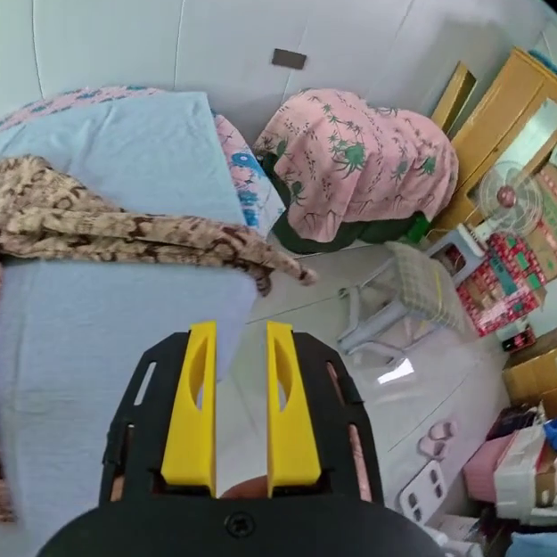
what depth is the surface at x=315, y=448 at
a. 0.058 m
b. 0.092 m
a. 0.058 m
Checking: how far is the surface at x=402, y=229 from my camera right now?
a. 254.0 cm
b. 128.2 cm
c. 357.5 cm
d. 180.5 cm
d. 180.5 cm
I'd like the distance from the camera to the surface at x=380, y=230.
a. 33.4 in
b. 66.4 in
b. 66.4 in
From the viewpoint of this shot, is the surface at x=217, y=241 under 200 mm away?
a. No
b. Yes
a. No
